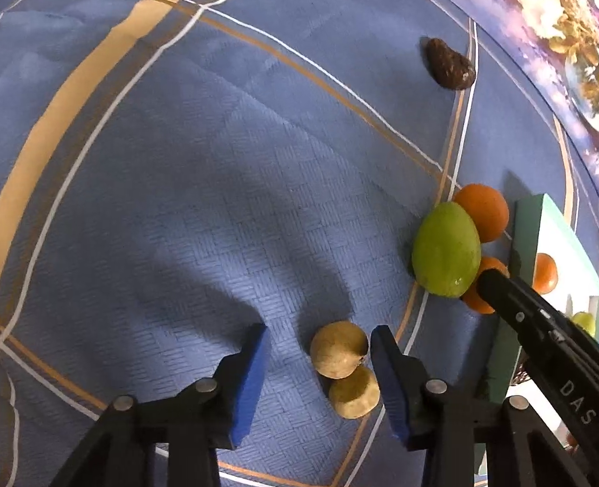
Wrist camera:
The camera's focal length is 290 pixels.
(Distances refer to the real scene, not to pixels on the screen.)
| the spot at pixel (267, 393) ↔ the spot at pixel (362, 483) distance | 3.5 in |
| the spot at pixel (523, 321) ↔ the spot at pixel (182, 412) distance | 5.7 in |
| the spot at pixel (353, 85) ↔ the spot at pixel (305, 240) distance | 3.9 in |
